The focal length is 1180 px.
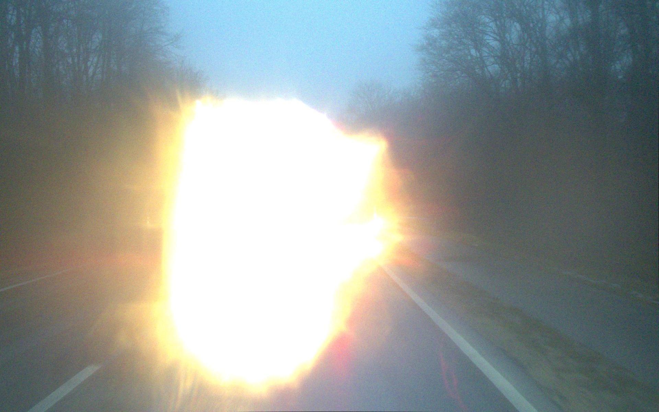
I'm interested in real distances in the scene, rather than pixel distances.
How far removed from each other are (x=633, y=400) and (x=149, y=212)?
116ft

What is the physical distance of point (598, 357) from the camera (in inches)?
443

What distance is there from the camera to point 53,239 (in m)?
45.4

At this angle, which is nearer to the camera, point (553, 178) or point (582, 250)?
point (582, 250)

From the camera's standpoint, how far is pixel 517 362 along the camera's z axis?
1129 cm

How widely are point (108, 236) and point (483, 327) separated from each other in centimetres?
4208

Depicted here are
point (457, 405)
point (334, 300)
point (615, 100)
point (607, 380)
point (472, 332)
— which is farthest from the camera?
point (615, 100)

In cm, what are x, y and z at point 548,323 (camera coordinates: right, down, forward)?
(269, 147, 1431)

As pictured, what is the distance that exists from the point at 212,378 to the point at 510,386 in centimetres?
234

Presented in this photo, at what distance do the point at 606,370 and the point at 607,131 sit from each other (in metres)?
37.0

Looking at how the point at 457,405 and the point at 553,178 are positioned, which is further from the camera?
the point at 553,178

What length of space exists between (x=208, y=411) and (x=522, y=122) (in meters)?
62.2

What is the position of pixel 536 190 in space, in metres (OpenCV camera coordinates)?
(12.22, -0.65, 68.61)

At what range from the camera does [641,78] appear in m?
35.5

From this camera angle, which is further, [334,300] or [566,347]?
[334,300]

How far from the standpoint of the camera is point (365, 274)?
24.1 m

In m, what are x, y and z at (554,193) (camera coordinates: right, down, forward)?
(10.89, -0.38, 56.34)

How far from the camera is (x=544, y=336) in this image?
43.2 ft

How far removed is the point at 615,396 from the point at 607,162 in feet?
127

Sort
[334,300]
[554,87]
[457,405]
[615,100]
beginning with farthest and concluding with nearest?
[554,87] > [615,100] > [334,300] > [457,405]

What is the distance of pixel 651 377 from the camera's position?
408 inches

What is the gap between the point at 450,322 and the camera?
13711 mm

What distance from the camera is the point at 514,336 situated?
1303 cm
